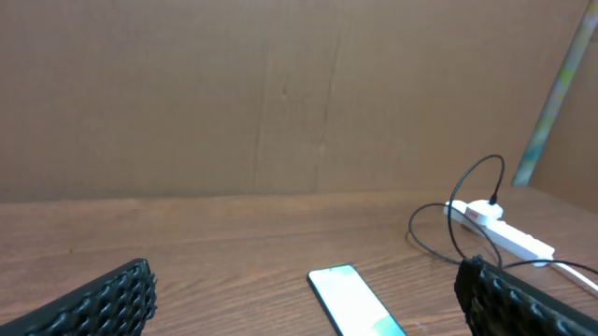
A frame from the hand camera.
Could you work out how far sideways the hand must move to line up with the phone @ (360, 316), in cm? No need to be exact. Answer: 7cm to the right
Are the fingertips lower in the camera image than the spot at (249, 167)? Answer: yes
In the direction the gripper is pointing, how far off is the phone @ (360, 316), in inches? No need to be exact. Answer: 7in
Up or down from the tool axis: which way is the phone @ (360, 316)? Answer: down
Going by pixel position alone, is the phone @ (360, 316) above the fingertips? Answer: no
